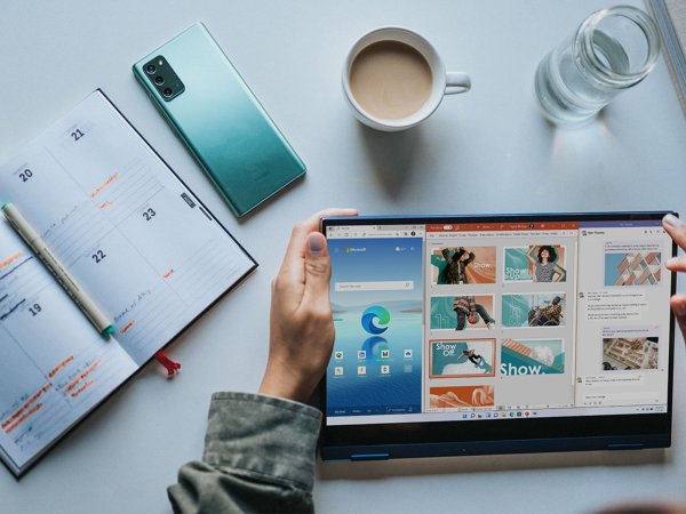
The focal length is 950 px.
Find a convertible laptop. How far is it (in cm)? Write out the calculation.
Position in the image: (500, 336)
Opposite edges: (335, 346), (671, 322)
Span in the image = √((671 - 335)² + (346 - 322)²) = 337 px
Real span ≈ 28.8 cm
Distance = focal length · real span / span in the image = 950 · 28.8 / 337 = 81.2 cm
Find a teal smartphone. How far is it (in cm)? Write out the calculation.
Position in the image: (218, 119)
Opposite edges: (164, 46), (273, 194)
Span in the image = √((273 - 164)² + (194 - 46)²) = 184 px
Real span ≈ 16.1 cm
Distance = focal length · real span / span in the image = 950 · 16.1 / 184 = 83.1 cm
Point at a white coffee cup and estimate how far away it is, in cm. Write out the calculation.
Position in the image: (427, 89)
Opposite edges: (343, 71), (469, 88)
Span in the image = √((469 - 343)² + (88 - 71)²) = 127 px
Real span ≈ 10.7 cm
Distance = focal length · real span / span in the image = 950 · 10.7 / 127 = 80.0 cm
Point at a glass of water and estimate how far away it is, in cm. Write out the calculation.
Position in the image: (596, 64)
Opposite edges: (543, 111), (649, 17)
Span in the image = √((649 - 543)² + (111 - 17)²) = 142 px
Real span ≈ 12.2 cm
Distance = focal length · real span / span in the image = 950 · 12.2 / 142 = 81.6 cm
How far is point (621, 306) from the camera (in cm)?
82.1
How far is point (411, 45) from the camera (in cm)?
80.3
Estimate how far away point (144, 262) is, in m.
0.821
